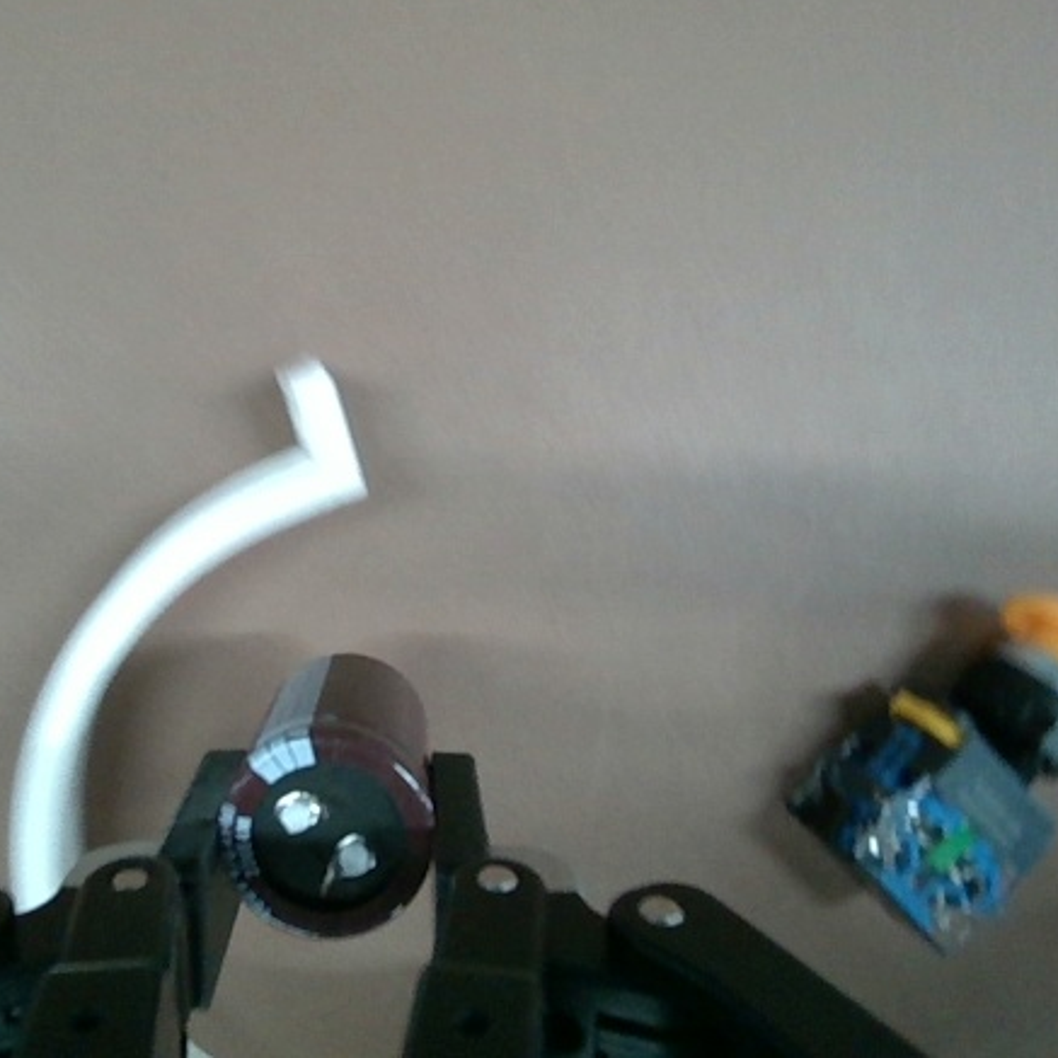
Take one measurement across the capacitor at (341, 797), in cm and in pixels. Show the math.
Actual size ≈ 2.8 cm
Edge pixels: (251, 752), (432, 844)
Size in the image = √((432 - 251)² + (844 - 752)²) = 203 px
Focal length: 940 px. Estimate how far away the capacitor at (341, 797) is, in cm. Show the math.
Distance = focal length × actual size / size in the image = 940 × 2.8 / 203 = 13.0 cm
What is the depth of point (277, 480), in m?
0.185
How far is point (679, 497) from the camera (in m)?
0.221
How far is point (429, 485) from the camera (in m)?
0.212
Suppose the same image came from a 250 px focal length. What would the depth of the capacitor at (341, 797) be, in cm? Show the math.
Distance = focal length × actual size / size in the image = 250 × 2.8 / 203 = 3.4 cm
